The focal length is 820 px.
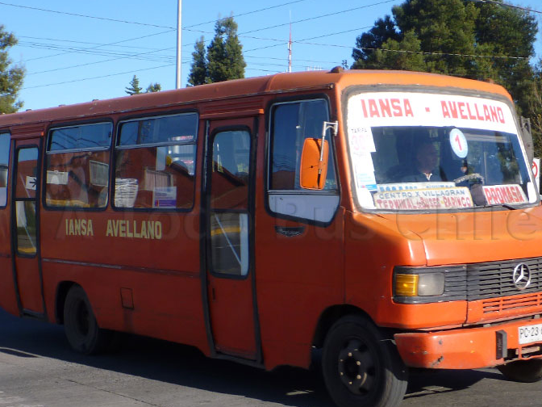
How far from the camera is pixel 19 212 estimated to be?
10802 mm

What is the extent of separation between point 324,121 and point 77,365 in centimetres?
441

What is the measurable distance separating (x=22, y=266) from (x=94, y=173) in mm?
1975

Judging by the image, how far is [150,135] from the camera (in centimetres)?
874

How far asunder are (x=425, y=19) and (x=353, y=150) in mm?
45823

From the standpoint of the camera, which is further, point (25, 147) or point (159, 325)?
point (25, 147)

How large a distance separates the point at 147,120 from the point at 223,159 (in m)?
1.50

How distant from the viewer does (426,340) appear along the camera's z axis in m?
5.90

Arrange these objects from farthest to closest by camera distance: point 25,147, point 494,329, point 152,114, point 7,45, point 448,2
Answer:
point 448,2 → point 7,45 → point 25,147 → point 152,114 → point 494,329

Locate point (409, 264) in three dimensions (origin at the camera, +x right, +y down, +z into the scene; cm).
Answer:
(99, 44, 588)

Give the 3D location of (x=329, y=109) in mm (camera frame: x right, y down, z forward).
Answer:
(468, -752, 6595)

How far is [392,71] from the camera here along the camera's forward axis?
7.13m

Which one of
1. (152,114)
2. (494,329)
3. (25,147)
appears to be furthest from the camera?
(25,147)

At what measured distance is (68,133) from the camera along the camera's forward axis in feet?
33.2

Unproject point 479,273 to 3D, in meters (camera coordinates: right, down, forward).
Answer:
(1.58, 0.53, 6.22)

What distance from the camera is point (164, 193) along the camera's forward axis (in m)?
8.42

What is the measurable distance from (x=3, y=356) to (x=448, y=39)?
142ft

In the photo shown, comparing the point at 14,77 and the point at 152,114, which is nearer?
the point at 152,114

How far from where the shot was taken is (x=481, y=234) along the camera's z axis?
249 inches

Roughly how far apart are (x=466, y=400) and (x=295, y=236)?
2.04 m

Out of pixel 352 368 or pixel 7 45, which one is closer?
pixel 352 368

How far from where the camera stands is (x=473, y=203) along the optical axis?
22.5 ft

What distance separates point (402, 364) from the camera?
6.21 m
